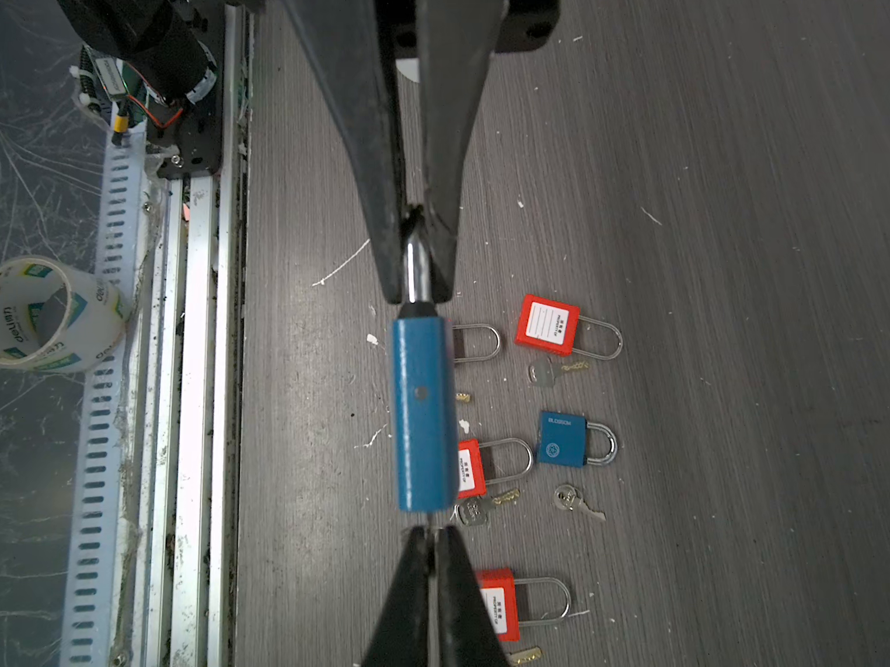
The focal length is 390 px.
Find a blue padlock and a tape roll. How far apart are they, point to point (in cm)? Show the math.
Blue padlock: pixel (561, 427), depth: about 31.1 cm
Tape roll: pixel (24, 283), depth: about 33.4 cm
Offset across the image: about 46.4 cm
Depth offset = 33.4 - 31.1 = 2.3 cm
Total distance = sqrt(offset across the image^2 + depth offset^2) = sqrt(46.4^2 + 2.3^2) = 46.5 cm
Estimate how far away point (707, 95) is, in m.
0.374
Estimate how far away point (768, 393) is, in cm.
32.1
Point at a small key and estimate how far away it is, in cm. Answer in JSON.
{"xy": [568, 498], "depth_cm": 31.2}
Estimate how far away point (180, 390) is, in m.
0.353
